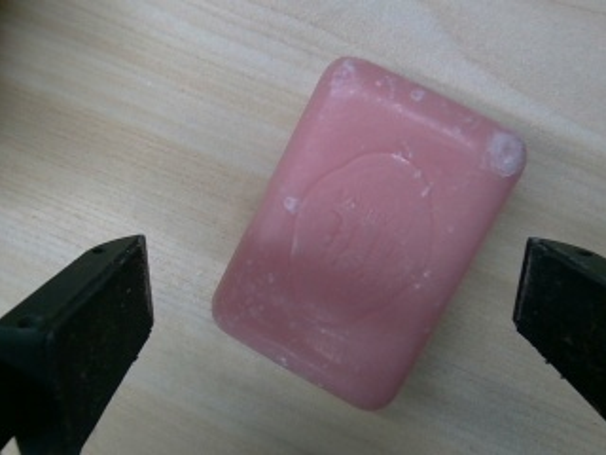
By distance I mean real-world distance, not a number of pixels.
point x=332, y=289–point x=52, y=44 distance: 123 millimeters.
point x=406, y=129 distance from lens: 93 millimeters.
point x=536, y=91 depth: 116 millimeters.
d(point x=2, y=355, point x=406, y=129): 85 millimeters.
point x=332, y=289 or point x=2, y=355 nearer camera: Point x=2, y=355.
camera depth of point x=127, y=400: 139 millimeters.
3D distance between point x=127, y=400 and point x=404, y=137: 123 millimeters.
